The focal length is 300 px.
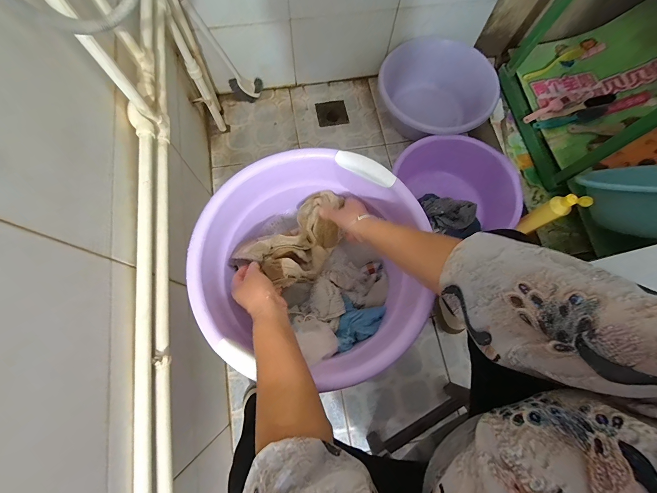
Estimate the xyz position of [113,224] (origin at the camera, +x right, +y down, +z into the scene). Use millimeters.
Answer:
(-309, -32, 429)

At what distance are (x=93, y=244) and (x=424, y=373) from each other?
0.790 m

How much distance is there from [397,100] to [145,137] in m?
0.823

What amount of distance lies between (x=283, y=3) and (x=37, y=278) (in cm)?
88.7

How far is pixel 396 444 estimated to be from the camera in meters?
0.662

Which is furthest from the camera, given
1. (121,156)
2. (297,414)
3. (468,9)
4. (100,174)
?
(468,9)

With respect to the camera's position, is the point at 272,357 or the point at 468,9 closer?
the point at 272,357

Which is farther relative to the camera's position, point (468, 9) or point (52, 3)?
point (468, 9)

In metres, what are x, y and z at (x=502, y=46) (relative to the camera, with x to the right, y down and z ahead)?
(0.612, -0.705, 1.048)

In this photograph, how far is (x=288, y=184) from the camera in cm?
57.8

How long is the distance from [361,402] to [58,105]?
0.845m

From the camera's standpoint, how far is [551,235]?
91.5cm

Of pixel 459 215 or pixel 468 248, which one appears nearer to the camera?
pixel 468 248

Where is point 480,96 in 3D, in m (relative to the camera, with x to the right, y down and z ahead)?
(0.482, -0.476, 0.947)

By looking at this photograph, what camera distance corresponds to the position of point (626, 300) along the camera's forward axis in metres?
0.237

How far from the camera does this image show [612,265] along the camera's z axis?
559 mm

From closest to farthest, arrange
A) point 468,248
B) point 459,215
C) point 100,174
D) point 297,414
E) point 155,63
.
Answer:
point 297,414 → point 468,248 → point 100,174 → point 155,63 → point 459,215

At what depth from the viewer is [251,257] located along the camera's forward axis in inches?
20.45

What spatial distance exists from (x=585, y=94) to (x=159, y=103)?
127.6cm

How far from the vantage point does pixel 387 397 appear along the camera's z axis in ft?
2.654

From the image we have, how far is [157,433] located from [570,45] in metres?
1.551

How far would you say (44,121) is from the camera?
34.1cm

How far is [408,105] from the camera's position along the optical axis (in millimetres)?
1032
